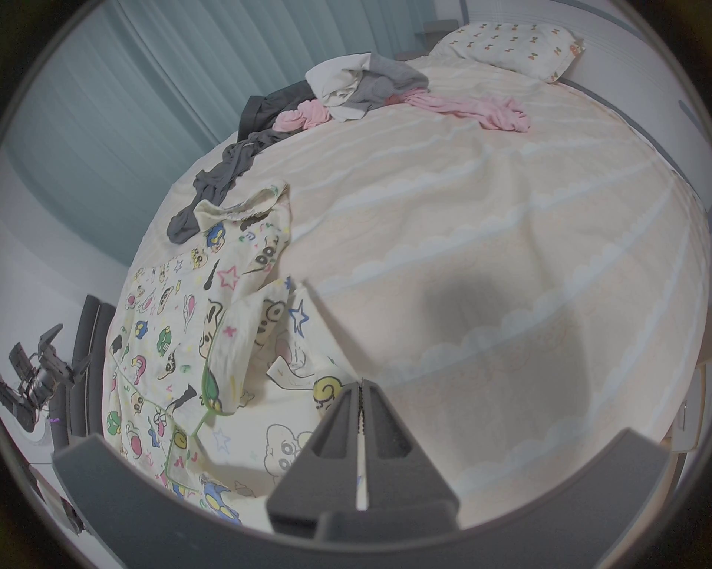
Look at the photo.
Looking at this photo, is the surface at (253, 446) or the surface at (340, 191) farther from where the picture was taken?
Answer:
The surface at (340, 191)
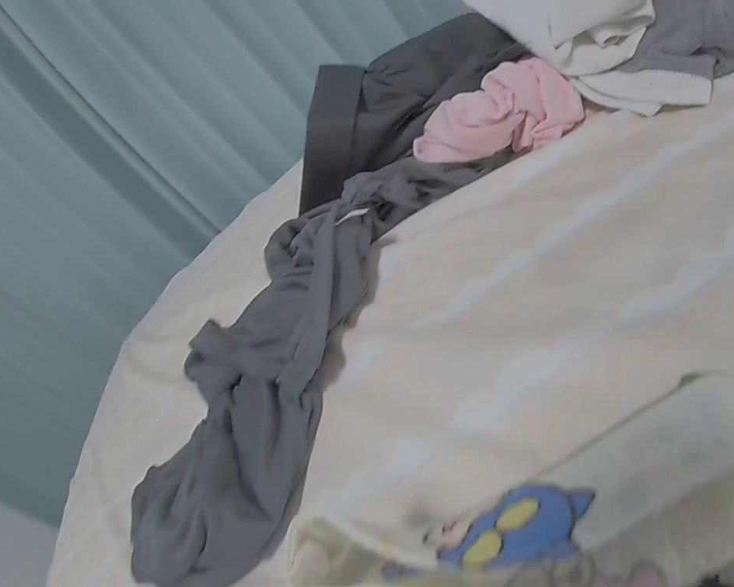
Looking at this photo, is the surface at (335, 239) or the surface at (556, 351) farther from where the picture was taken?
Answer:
The surface at (335, 239)
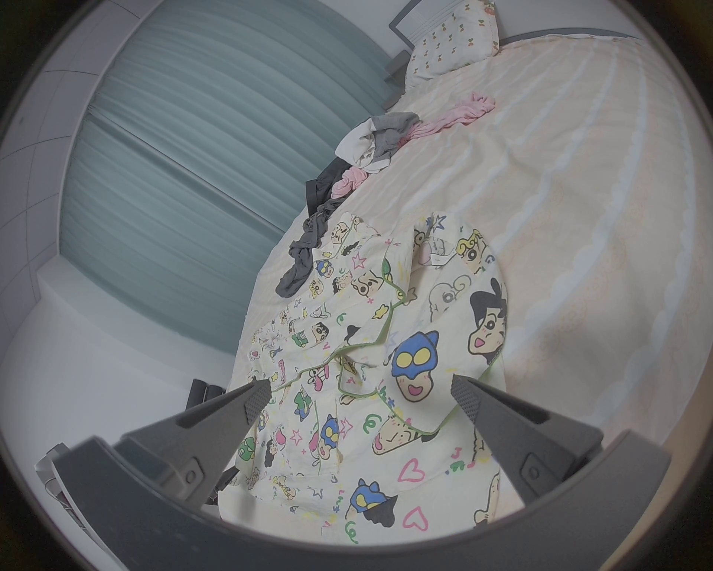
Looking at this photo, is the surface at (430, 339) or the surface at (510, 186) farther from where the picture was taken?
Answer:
The surface at (510, 186)
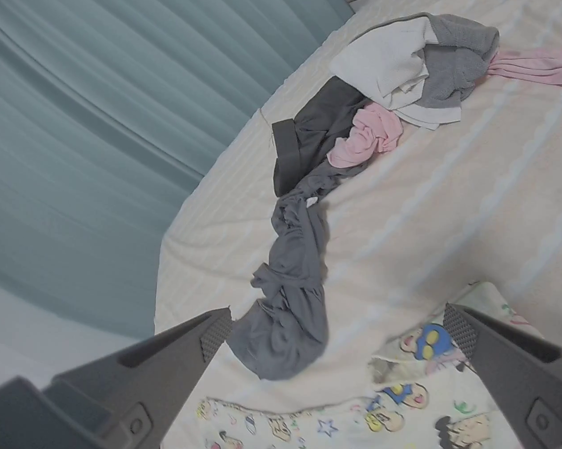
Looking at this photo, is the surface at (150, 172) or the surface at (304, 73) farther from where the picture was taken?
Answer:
The surface at (150, 172)
